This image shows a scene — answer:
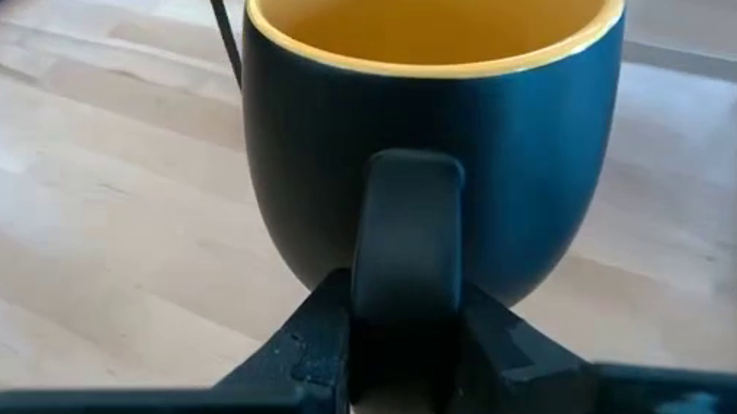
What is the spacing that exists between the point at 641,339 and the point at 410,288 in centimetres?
29.0

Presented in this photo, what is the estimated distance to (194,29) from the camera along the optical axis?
1.741 ft

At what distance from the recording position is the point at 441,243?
0.091m

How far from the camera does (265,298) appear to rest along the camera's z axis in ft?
1.124

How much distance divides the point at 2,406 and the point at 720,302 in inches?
15.32

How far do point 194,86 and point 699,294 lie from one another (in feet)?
1.510

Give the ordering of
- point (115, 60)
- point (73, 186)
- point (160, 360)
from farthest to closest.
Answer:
point (115, 60), point (73, 186), point (160, 360)

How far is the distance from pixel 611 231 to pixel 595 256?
25 millimetres

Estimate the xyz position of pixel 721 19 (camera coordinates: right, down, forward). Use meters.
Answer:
(0.181, -0.096, 0.256)

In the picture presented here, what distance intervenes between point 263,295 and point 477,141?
10.82 inches

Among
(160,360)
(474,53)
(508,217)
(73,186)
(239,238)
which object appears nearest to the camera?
(508,217)

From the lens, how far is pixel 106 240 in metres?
0.378

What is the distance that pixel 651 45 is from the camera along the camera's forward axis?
250 mm

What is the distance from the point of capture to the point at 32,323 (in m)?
0.340

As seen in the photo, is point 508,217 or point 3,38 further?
point 3,38

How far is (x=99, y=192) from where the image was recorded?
40.7 centimetres

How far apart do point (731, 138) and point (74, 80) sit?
2.035 ft

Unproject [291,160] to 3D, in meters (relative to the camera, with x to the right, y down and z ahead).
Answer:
(-0.018, -0.011, 0.113)

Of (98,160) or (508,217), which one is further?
(98,160)

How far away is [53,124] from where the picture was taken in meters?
0.459

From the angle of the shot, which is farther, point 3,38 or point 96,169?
point 3,38

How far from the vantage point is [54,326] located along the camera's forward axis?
0.339 metres

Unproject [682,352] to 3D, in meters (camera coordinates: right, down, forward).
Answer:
(0.194, 0.090, 0.307)
